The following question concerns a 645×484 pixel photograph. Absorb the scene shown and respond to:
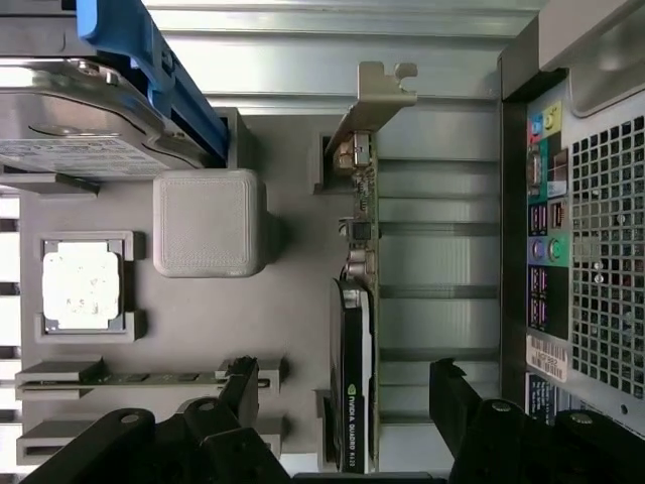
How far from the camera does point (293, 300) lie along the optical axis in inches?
9.72

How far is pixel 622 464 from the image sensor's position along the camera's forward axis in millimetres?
78

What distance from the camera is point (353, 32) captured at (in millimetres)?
253

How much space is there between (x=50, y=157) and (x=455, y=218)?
0.221 m

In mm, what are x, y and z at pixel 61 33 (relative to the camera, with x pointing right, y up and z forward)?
(-62, 51, 94)

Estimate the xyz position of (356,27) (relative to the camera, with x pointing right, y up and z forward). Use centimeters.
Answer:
(2.2, 14.1, 25.3)

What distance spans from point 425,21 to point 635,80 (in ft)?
0.446

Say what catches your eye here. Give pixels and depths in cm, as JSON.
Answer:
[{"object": "black shroud", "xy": [354, 413], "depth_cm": 17.0}, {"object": "grey holder", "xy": [293, 304], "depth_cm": 24.7}, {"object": "bracket", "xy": [378, 97], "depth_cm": 12.5}]

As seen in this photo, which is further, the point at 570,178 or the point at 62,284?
the point at 62,284

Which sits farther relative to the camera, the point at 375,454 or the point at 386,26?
the point at 386,26

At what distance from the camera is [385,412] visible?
253 millimetres

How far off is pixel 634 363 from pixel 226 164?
0.670 feet

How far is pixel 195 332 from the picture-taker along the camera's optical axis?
0.804 feet

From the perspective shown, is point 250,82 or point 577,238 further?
point 250,82

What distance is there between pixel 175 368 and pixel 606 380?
22.9cm

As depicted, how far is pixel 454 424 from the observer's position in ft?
0.384

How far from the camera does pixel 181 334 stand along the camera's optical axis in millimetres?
245

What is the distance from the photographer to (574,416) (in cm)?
9.6
